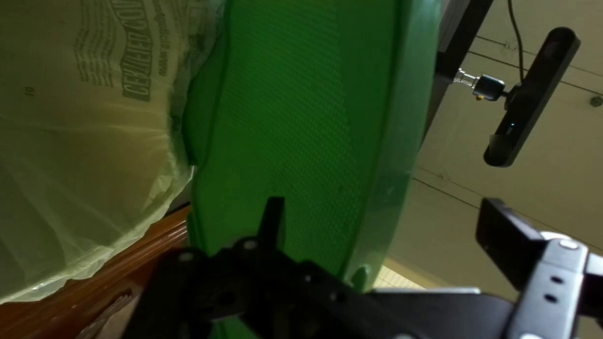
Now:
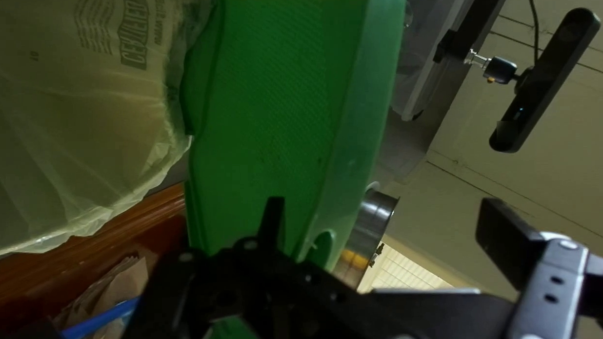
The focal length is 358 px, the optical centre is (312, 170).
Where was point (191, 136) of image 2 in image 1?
[194, 167]
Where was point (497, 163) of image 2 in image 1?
[480, 177]
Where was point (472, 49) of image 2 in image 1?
[460, 69]
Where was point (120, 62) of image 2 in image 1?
[122, 95]
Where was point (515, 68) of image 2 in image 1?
[503, 85]
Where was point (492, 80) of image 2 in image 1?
[481, 97]
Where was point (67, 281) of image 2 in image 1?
[57, 328]
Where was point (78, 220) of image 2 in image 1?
[78, 263]
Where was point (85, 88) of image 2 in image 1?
[84, 122]
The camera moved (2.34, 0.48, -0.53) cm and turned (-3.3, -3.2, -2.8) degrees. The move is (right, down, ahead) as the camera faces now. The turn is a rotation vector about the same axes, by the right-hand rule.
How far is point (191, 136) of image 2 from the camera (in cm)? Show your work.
In image 1: (194, 167)
Lens distortion: small
Corrected for the turn = (194, 167) rotated by (3.3, 3.2, 2.8) degrees = (216, 141)
Parallax in x = 216 - 191 = 25 px
Pixels from centre = 216 - 312 = -96 px
Depth = (focal length × move right - pixels from centre × move ahead) / parallax = (358 × 2.34 - (-96) × (-0.53)) / 25 = (837.72 - 50.88) / 25 = 786.84 / 25 = 31.5 cm
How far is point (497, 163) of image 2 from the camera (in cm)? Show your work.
In image 1: (480, 177)
Lens distortion: small
Corrected for the turn = (480, 177) rotated by (3.3, 3.2, 2.8) degrees = (505, 165)
Parallax in x = 505 - 497 = 8 px, too small to triangulate
Depth by eye ≈ 113.4 cm
